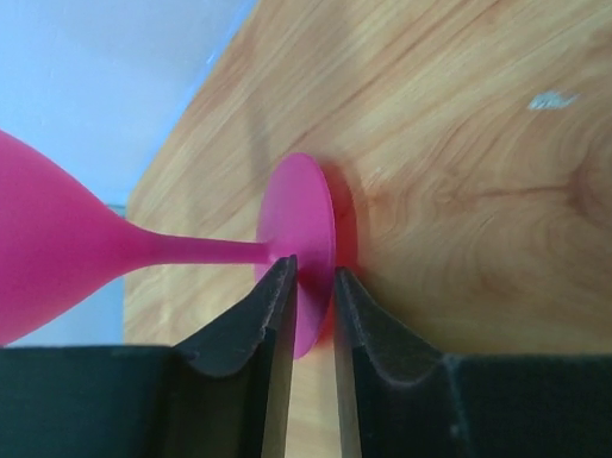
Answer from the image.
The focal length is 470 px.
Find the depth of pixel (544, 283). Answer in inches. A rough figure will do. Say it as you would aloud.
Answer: Four inches
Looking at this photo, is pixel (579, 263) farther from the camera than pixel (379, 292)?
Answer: No
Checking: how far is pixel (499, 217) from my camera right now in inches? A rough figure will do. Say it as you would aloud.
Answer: Four inches
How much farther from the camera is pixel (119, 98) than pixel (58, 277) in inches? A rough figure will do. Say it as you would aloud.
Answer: Eight inches
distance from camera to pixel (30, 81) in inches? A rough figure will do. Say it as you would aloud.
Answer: Eleven inches
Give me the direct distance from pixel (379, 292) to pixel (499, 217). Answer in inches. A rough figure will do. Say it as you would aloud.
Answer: Two inches
